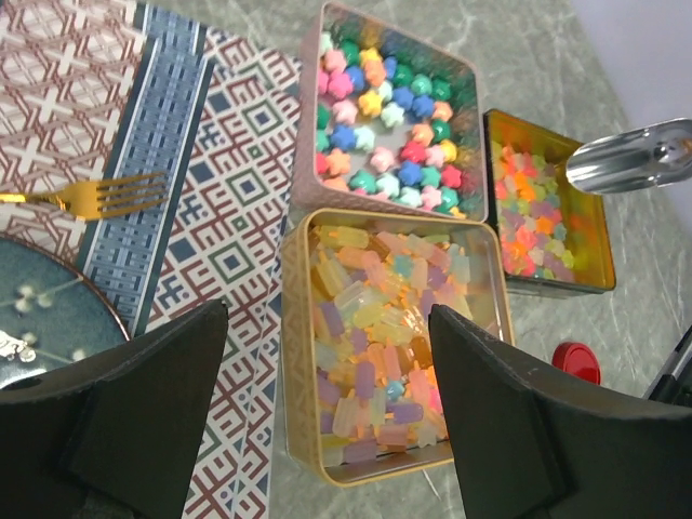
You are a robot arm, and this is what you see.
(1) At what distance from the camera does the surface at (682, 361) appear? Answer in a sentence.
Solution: The distance from the camera to the surface at (682, 361) is 56 cm.
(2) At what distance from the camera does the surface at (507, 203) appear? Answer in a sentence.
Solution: The distance from the camera to the surface at (507, 203) is 45 cm.
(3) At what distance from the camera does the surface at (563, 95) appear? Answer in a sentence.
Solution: The distance from the camera to the surface at (563, 95) is 58 cm.
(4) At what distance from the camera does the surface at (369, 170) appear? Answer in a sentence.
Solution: The distance from the camera to the surface at (369, 170) is 38 cm.
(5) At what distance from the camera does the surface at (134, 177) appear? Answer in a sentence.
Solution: The distance from the camera to the surface at (134, 177) is 28 cm.
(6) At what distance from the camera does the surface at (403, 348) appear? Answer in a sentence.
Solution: The distance from the camera to the surface at (403, 348) is 35 cm.
